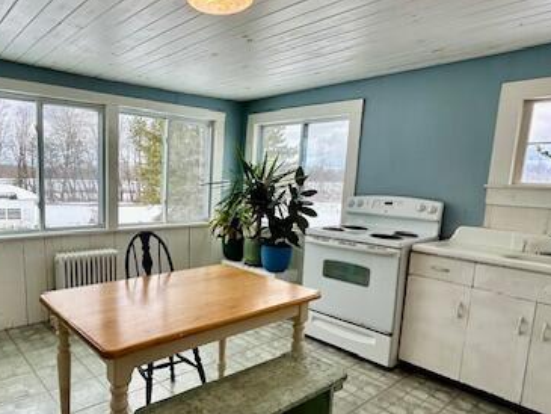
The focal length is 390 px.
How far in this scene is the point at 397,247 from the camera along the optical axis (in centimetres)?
287

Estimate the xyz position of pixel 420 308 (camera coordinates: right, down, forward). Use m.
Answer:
(0.95, 0.72, 2.90)

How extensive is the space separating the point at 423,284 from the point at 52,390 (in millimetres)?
2564

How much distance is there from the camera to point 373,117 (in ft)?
12.1

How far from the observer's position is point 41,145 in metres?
3.07

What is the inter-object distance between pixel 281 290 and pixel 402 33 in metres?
1.71

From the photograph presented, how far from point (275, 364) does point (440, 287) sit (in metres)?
1.46

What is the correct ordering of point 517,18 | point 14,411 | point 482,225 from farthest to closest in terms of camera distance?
1. point 482,225
2. point 517,18
3. point 14,411

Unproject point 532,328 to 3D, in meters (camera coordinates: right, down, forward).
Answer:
(1.41, 0.71, 2.51)

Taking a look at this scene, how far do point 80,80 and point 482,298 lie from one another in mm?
3470

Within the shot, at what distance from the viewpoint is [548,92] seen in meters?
2.90

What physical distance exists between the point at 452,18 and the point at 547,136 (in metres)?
1.16

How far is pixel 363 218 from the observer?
3.72 meters

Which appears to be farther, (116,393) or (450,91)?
(450,91)

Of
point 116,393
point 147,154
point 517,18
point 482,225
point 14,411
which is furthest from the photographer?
point 147,154

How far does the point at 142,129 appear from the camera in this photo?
151 inches

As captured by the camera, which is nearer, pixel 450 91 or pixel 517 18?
pixel 517 18

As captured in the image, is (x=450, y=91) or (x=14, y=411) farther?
(x=450, y=91)

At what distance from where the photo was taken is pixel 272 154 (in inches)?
177

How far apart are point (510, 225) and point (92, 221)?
11.0 ft

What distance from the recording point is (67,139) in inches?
128

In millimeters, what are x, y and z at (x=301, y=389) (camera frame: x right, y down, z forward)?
(93, 784, 1663)

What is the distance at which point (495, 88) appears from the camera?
10.2 ft
